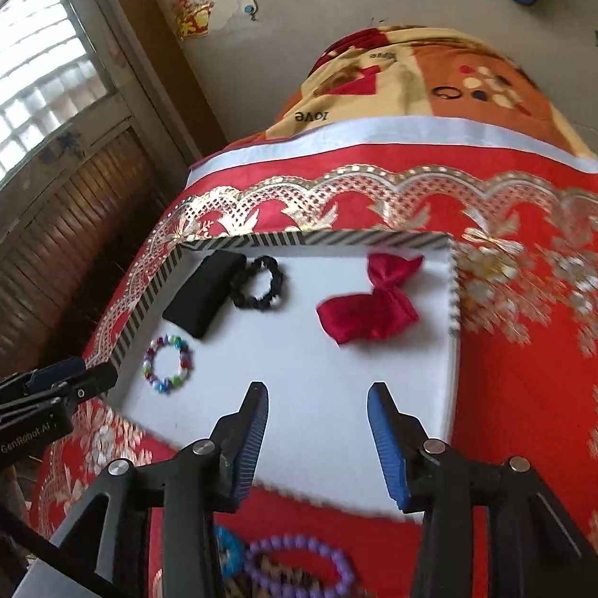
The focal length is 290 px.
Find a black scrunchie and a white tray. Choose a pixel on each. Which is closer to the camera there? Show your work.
Black scrunchie: pixel (243, 300), depth ≈ 29.4 cm
White tray: pixel (319, 453), depth ≈ 19.7 cm
Compare the depths: 19.7 < 29.4
Answer: white tray
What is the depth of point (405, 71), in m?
0.350
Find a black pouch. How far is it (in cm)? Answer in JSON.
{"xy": [203, 294], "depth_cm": 28.9}
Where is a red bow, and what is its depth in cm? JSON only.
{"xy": [377, 315], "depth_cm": 22.4}
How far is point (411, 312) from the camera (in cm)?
20.8
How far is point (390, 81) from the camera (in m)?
0.338
